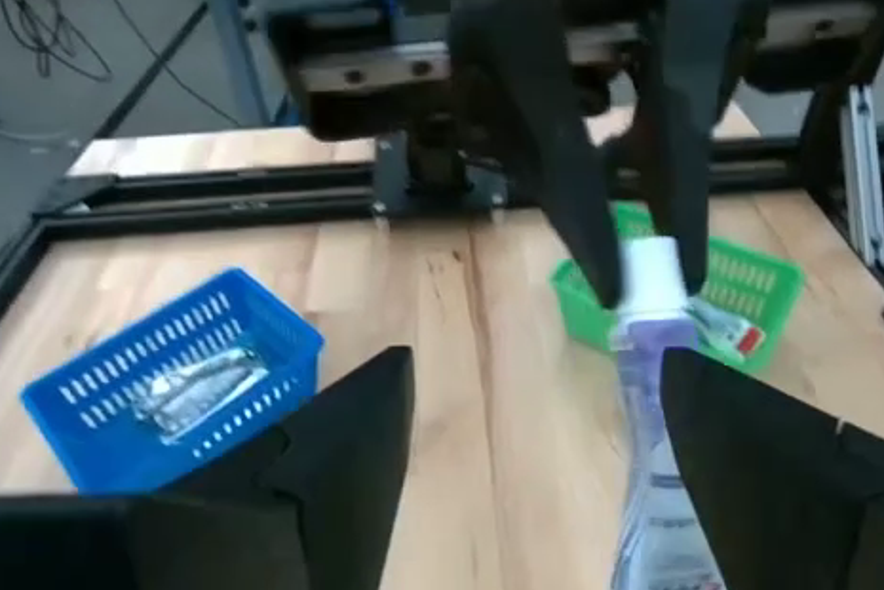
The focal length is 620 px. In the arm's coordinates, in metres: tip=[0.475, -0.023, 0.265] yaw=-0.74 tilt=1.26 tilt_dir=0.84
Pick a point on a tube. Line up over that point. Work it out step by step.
Tube: pixel (651, 476)
Going straight down, the gripper lands: below the picture
Error right in the picture ≈ 0.024 m
Error up in the picture ≈ 0.002 m
Picture right, in the arm's axes = (cos(yaw), sin(yaw)) = (cos(-0.74), sin(-0.74)) = (0.738, -0.674)
Picture up, in the arm's axes = (-sin(yaw), cos(yaw)) = (0.674, 0.738)
Move = error right * picture right + error up * picture up = 0.024 * (0.738, -0.674) + 0.002 * (0.674, 0.738) = (0.019, -0.015) m
Target = tip + move = (0.475, -0.023) + (0.019, -0.015) = (0.494, -0.038) m
Distance to move = sqrt(0.019^2 + (-0.015)^2) = 0.024 m
Lined up before moving (within 0.02 m)? 0.024 >= 0.02, so no
